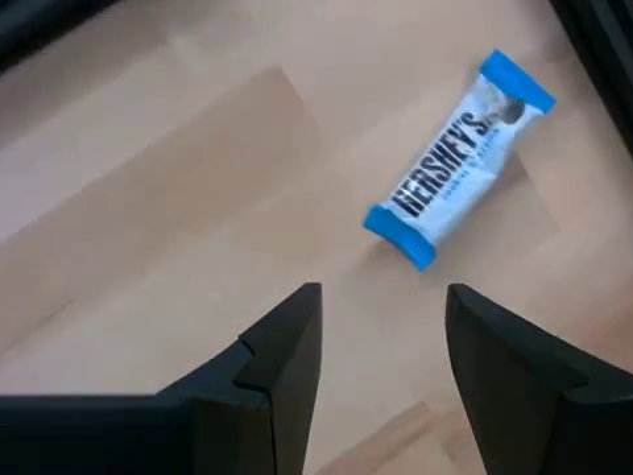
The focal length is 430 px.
- tool-frame move to the blue-and-white wrapped candy bar @ column 458, row 157: 1.3 inches right, 0.9 inches up, 3.4 inches forward
